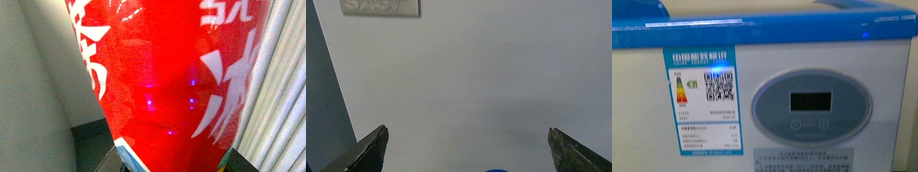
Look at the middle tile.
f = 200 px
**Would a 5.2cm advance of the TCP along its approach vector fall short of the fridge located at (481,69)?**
yes

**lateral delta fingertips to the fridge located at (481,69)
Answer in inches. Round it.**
right 1

